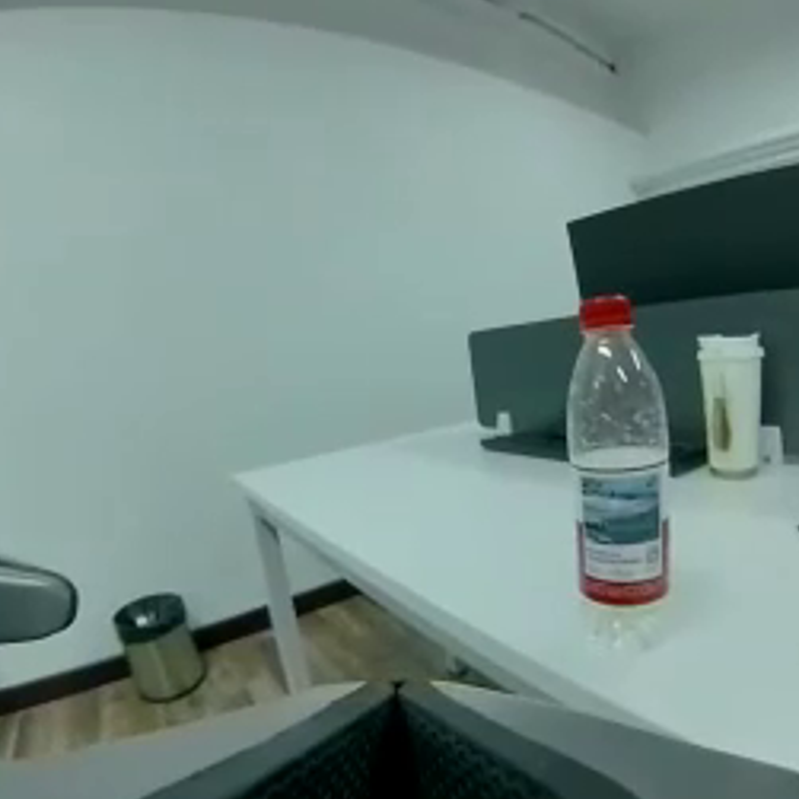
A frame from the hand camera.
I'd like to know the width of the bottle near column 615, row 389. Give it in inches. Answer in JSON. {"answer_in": 2}
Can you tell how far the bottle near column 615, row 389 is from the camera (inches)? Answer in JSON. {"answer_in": 11}
